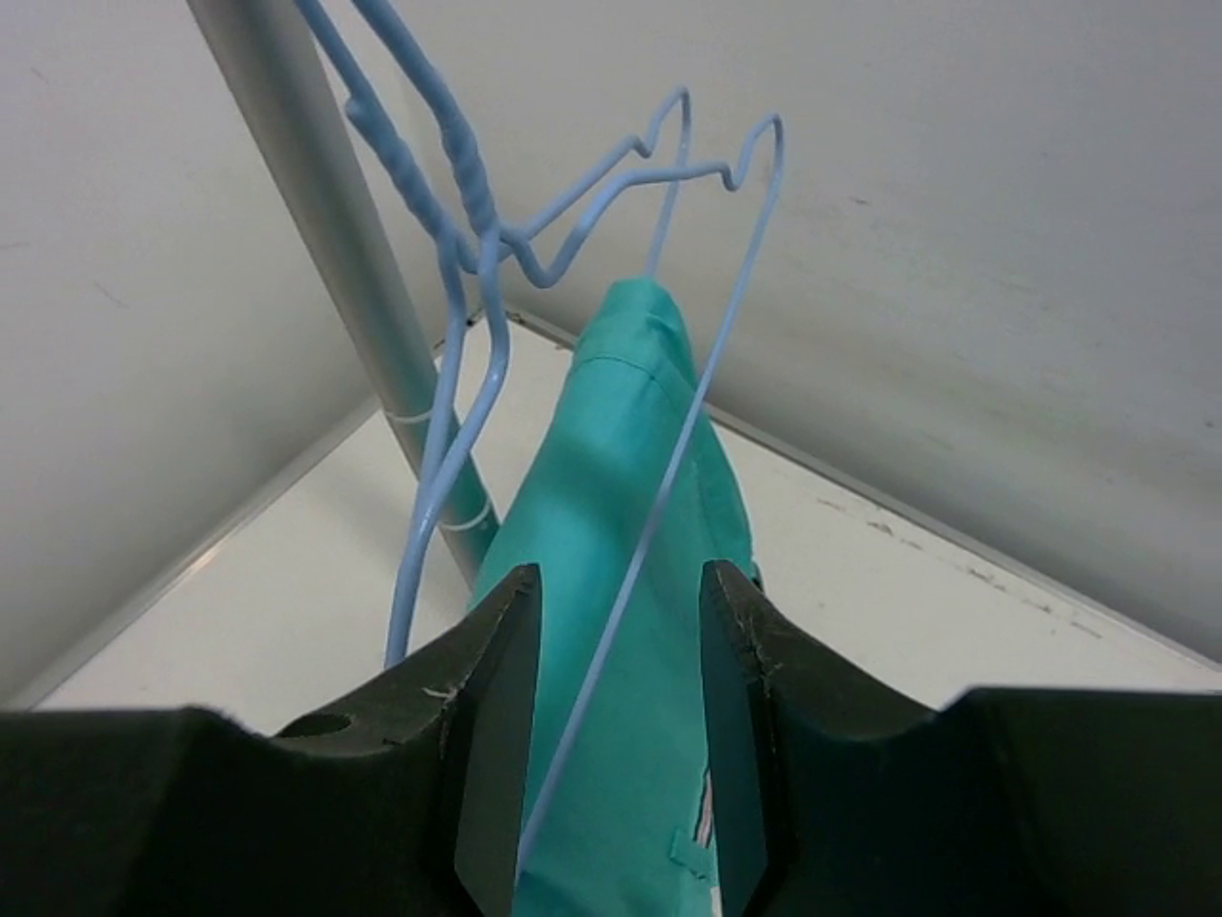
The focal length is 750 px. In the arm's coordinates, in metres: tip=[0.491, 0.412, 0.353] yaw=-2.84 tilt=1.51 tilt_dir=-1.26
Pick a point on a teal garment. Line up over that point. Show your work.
Teal garment: pixel (617, 851)
Where the gripper would land: (656, 826)
Offset right in the picture: about -0.014 m
Offset up in the picture: about -0.015 m
Picture right, in the arm's axes = (cos(yaw), sin(yaw)) = (cos(-2.84), sin(-2.84)) = (-0.955, -0.297)
Picture up, in the arm's axes = (-sin(yaw), cos(yaw)) = (0.297, -0.955)
Move = offset right * picture right + offset up * picture up = -0.014 * (-0.955, -0.297) + (-0.015) * (0.297, -0.955) = (0.009, 0.018) m
Target = tip + move = (0.491, 0.412) + (0.009, 0.018) = (0.500, 0.430) m
Distance to move = sqrt(0.009^2 + 0.018^2) = 0.02012 m
Lined up already (within 0.02 m)? 0.02012 >= 0.02, so no
